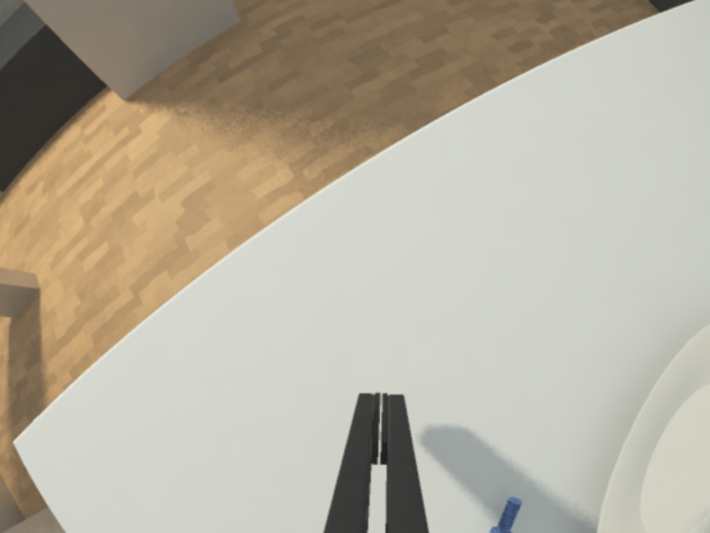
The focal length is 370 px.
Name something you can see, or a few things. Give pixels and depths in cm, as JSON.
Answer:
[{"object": "plate", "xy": [692, 463], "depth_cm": 14.5}, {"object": "bolt", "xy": [503, 525], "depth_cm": 14.4}]

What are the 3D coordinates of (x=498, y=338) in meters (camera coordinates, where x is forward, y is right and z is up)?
(0.166, 0.069, -0.035)

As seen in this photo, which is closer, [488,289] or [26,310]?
[488,289]

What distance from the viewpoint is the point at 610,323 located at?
16.5 centimetres

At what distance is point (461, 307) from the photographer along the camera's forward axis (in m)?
0.169

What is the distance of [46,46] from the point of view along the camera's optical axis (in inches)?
32.97

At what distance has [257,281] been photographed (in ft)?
0.568

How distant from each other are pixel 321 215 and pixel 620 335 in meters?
0.173

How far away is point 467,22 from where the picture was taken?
1193 millimetres

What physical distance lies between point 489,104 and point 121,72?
4.729 ft

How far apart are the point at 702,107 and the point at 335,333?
12.86 inches

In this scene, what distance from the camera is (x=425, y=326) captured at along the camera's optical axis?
6.62 inches

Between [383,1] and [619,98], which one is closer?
[619,98]

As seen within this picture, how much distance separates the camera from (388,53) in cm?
117.6

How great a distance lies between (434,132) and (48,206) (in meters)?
1.633

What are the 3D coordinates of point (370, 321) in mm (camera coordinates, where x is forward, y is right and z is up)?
(169, 7, -25)

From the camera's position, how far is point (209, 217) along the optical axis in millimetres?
1112
